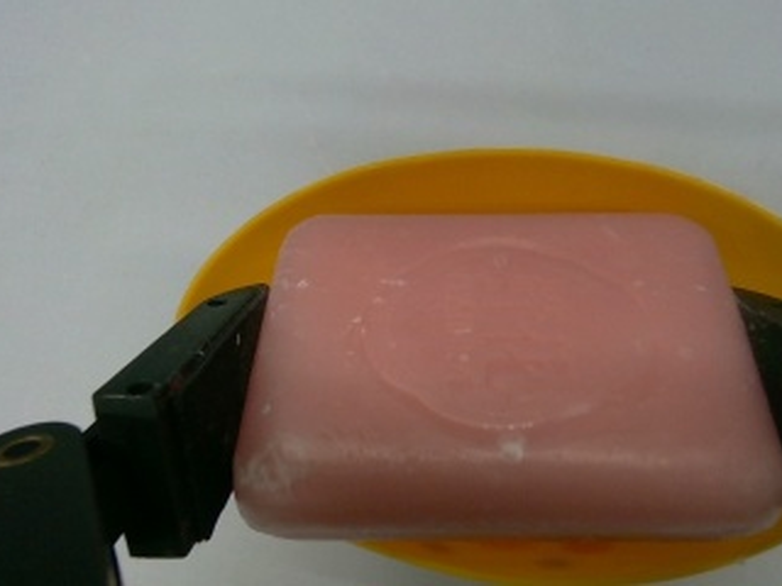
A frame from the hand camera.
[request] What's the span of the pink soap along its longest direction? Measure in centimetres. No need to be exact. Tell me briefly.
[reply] close to 7 centimetres
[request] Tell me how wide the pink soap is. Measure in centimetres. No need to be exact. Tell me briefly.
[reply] Probably around 5 centimetres.
